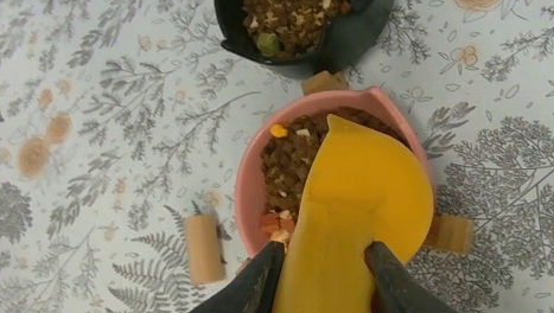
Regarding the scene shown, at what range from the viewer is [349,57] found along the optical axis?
0.351 meters

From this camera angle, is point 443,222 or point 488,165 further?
point 488,165

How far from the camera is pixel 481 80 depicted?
33.2 cm

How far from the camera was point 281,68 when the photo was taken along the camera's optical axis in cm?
35.3

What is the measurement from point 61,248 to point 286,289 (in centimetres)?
42.3

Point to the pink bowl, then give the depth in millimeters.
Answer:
(253, 179), 347 millimeters

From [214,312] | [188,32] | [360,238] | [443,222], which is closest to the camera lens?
[214,312]

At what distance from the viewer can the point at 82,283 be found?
46.1 cm

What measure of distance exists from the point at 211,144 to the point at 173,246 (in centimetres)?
8.8

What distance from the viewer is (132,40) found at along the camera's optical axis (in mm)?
486

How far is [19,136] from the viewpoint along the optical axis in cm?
53.4

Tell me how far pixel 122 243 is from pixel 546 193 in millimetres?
335

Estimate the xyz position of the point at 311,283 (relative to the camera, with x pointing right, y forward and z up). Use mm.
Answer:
(8, 111, -28)

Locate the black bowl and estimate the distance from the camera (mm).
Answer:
(360, 13), 316 mm

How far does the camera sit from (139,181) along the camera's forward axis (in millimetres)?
451

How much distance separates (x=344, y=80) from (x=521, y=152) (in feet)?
0.436

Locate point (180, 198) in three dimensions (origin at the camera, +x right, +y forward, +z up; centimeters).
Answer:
(-7.7, 42.8, -3.5)

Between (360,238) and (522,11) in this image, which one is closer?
(360,238)

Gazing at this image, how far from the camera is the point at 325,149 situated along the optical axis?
177 mm

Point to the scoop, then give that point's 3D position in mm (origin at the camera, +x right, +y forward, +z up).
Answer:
(354,197), at (25, 165, -13)
